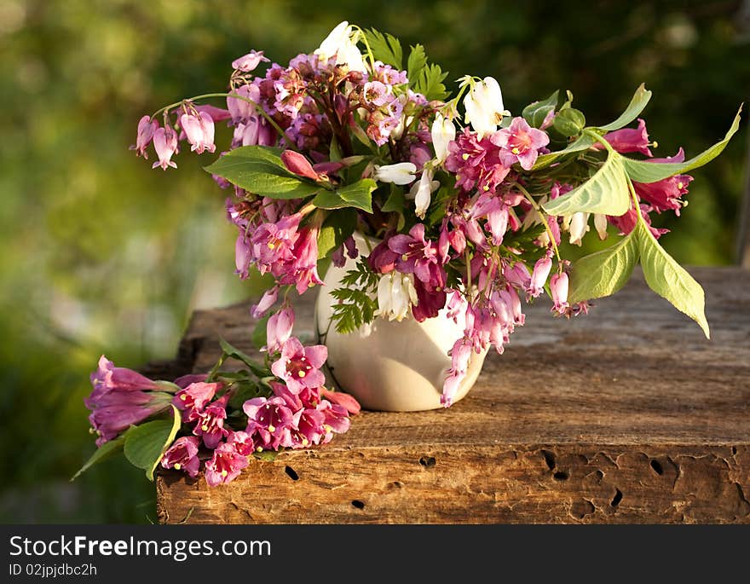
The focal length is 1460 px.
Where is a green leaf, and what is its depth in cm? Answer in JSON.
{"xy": [261, 173], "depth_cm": 73.1}
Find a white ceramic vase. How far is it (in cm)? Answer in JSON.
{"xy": [390, 354], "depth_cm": 80.5}
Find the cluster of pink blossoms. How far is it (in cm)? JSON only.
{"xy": [216, 412], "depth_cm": 76.2}
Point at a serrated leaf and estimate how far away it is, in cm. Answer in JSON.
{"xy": [671, 279], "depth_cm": 71.3}
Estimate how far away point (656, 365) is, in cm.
92.5
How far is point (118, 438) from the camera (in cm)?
77.7
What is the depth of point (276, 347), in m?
0.76
